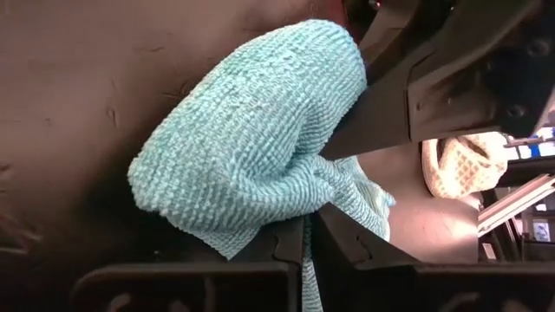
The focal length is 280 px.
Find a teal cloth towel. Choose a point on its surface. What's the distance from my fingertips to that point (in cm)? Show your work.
Where the fingertips would meet: pixel (305, 208), depth: about 11.0 cm
Teal cloth towel: pixel (230, 173), depth: about 8.2 cm
Ahead = object depth - fingertip depth = 8.2 - 11.0 = -2.8 cm
Right of the fingertips: about -2.5 cm
Down from the fingertips: about -1.5 cm
Straight-line distance = sqrt(ahead^2 + right^2 + down^2) = sqrt((-2.8)^2 + (-2.5)^2 + (-1.5)^2) = 4.0 cm
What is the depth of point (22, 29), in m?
0.084
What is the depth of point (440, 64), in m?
0.099
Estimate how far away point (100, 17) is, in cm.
10.0
